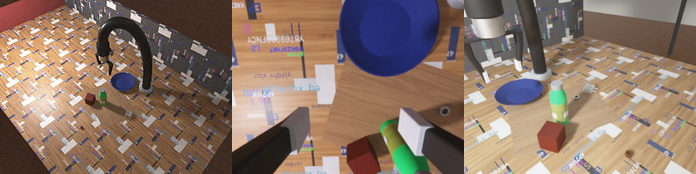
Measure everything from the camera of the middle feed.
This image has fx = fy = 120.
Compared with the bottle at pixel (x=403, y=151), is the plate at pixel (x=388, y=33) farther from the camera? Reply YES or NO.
YES
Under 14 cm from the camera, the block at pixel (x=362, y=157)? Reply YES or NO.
NO
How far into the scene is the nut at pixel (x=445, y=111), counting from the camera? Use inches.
10.2 in
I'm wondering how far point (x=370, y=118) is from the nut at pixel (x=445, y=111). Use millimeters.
157 mm
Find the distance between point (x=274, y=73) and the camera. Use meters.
0.246 m
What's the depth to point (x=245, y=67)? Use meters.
0.244 m
